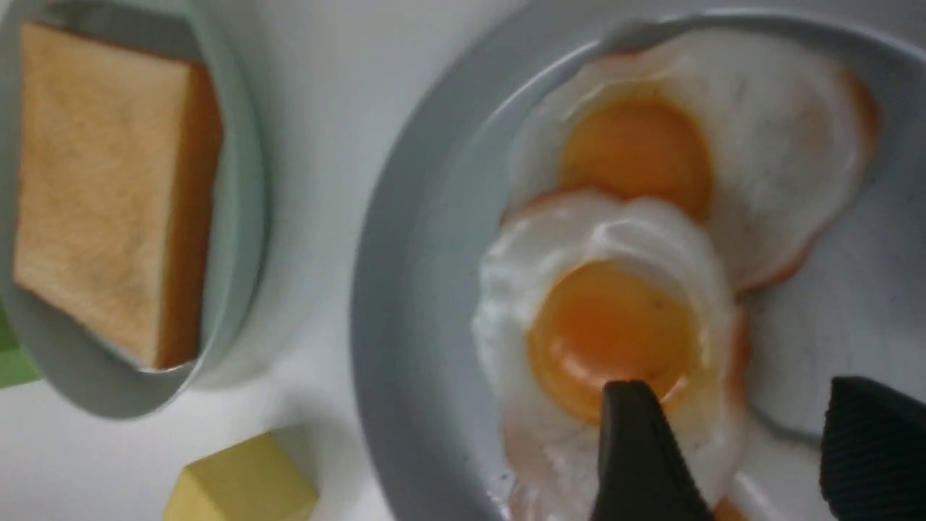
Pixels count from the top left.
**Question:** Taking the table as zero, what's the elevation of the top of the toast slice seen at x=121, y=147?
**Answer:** 21 mm

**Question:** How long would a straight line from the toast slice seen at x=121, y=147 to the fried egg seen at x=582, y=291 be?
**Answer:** 193 mm

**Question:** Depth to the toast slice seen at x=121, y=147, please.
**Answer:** 251 mm

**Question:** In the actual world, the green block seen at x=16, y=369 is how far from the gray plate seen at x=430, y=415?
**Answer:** 234 mm

